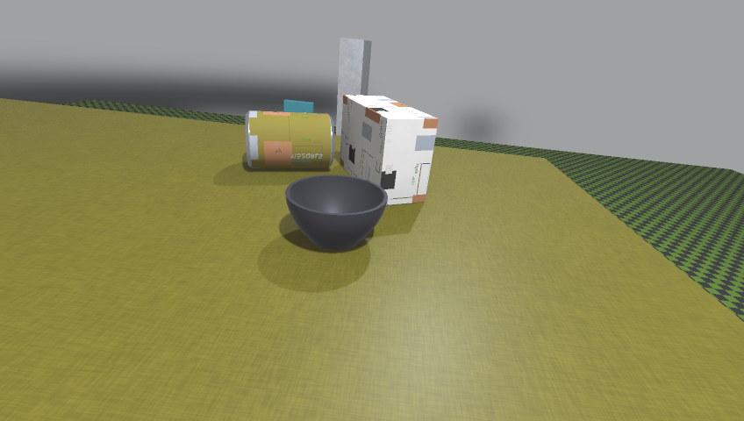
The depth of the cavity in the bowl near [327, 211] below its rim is 4.2 centimetres.
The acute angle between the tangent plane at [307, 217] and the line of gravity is 10°.
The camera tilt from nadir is 65°.
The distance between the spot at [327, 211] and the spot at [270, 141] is 14.7 centimetres.
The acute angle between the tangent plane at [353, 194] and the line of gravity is 20°.
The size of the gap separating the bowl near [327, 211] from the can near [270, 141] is 11.7 centimetres.
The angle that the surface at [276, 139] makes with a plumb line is 16°.
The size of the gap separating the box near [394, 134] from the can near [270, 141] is 1.6 centimetres.
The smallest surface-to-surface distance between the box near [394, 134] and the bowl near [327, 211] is 4.1 centimetres.
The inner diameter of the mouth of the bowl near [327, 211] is 8.3 centimetres.
